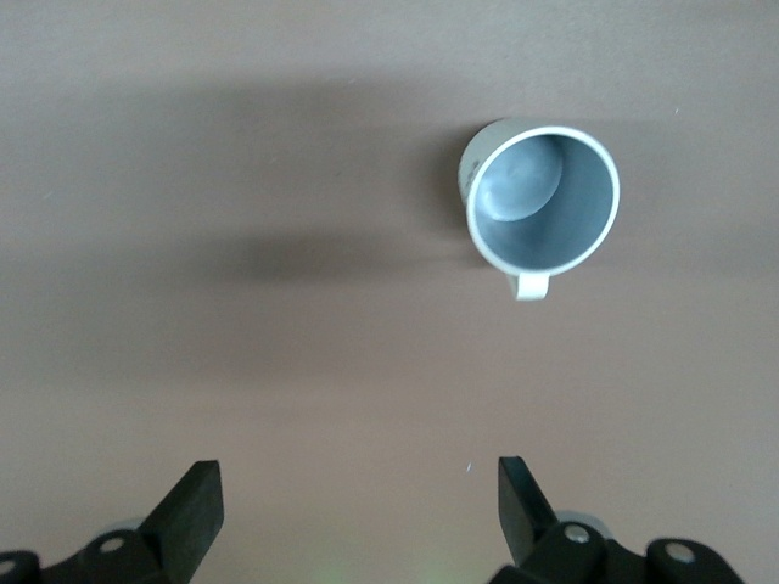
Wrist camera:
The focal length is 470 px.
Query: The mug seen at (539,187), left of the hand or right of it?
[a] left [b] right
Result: b
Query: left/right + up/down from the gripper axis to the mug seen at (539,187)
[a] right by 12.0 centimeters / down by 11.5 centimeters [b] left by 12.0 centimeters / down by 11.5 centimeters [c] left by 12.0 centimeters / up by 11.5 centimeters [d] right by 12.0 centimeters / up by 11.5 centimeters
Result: d
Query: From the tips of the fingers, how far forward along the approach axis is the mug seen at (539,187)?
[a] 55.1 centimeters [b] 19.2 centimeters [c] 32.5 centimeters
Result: b
